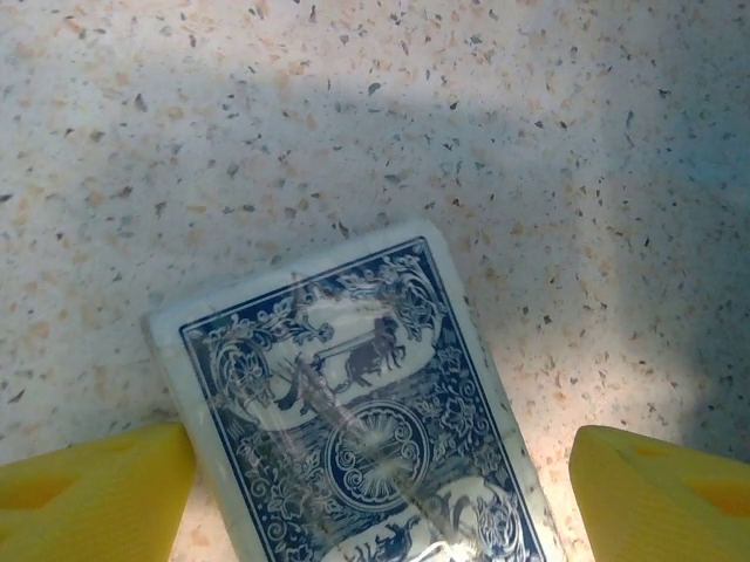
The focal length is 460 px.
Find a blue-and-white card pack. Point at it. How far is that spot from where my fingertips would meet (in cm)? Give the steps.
Where the fingertips would meet: at (381, 447), depth: about 9.3 cm
Blue-and-white card pack: at (352, 410), depth: about 9.4 cm
Ahead = object depth - fingertip depth = 9.4 - 9.3 = 0.1 cm
Right of the fingertips: about -0.6 cm
Down from the fingertips: about -0.7 cm
Total distance = sqrt(ahead^2 + right^2 + down^2) = sqrt(0.1^2 + (-0.6)^2 + (-0.7)^2) = 0.9 cm
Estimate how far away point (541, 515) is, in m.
0.103
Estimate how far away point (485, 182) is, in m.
0.130
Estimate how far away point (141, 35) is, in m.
0.109
